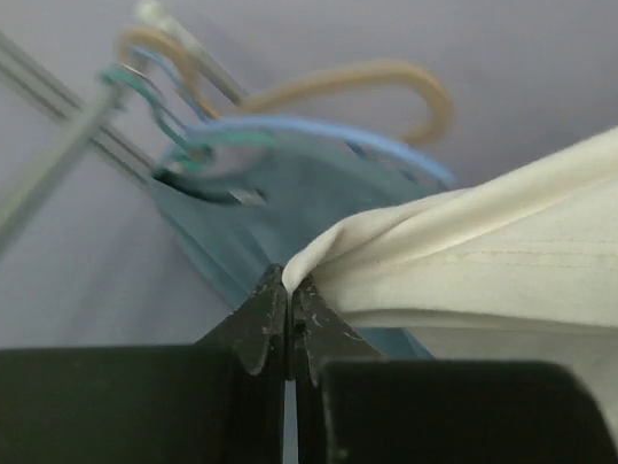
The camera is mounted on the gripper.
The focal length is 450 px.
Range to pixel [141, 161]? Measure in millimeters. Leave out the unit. 588
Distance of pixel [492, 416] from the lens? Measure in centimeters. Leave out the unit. 3.2
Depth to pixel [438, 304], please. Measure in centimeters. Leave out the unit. 16.0
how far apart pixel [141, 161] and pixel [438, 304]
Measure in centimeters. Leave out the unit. 51.9
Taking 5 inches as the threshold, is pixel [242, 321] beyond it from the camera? no
